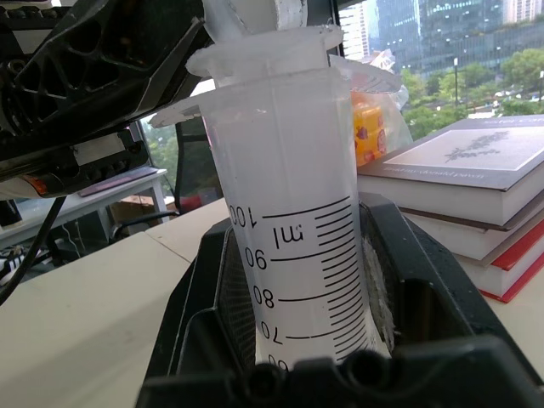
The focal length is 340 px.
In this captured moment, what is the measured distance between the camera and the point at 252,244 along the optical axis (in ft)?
0.249

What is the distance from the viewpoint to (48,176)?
0.102 metres

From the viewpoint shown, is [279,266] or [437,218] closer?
[279,266]

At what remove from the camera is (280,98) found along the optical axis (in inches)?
2.60

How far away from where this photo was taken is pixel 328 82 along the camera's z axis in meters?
0.068

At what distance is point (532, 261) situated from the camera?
1.018 ft

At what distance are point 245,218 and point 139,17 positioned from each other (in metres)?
0.048

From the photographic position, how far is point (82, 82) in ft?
0.247

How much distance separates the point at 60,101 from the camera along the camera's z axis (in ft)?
0.262

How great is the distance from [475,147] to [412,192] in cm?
9.6

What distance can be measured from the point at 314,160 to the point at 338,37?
0.092 ft

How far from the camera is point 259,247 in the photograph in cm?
7.6

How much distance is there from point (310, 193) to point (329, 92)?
0.069 feet

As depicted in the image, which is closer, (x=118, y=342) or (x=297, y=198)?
(x=297, y=198)

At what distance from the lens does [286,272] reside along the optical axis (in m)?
0.077

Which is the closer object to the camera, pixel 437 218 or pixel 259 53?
pixel 259 53

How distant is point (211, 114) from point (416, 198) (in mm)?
265

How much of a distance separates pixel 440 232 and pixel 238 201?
0.890 ft

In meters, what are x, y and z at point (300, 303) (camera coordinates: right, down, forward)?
(0.007, 0.023, 0.079)

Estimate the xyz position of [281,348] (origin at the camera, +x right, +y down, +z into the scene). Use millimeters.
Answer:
(3, 35, 81)

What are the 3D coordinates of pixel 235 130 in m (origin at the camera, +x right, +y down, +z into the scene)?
(-0.007, -0.015, 0.069)
